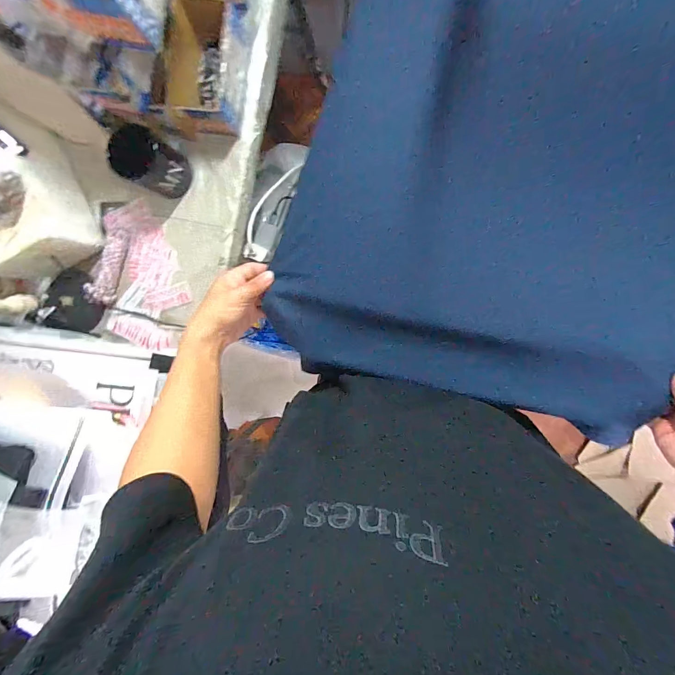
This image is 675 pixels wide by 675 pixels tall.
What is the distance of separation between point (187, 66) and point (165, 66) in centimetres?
3.4

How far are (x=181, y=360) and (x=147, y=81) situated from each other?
1.352 ft

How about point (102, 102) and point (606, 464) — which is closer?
point (102, 102)

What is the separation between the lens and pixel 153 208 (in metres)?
0.600

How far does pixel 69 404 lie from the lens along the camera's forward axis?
0.447 meters

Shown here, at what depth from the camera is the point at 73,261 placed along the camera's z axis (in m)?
0.587

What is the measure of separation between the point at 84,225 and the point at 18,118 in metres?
0.174

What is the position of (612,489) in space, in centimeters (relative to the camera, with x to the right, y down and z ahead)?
(101.3, 55.6, 129.5)

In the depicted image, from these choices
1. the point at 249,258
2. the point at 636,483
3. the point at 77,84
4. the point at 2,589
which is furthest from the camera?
the point at 636,483

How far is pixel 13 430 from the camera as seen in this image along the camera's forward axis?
40.9cm

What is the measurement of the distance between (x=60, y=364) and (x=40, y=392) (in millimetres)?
44

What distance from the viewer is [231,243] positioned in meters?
0.595

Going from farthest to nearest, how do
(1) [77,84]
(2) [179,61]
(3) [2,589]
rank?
(2) [179,61] > (1) [77,84] > (3) [2,589]

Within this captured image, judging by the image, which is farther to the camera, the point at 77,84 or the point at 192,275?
the point at 192,275

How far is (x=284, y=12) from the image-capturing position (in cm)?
55.1

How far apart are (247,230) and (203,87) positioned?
0.233m

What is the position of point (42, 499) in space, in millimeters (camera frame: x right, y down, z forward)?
(-331, 180, 396)

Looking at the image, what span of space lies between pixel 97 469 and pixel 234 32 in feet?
2.093

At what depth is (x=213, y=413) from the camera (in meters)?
0.410

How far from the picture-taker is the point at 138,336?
2.080 feet

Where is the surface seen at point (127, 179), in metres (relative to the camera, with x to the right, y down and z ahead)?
(-0.335, -0.252, 0.536)

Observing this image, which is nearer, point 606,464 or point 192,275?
point 192,275

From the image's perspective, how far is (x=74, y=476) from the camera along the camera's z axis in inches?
16.26
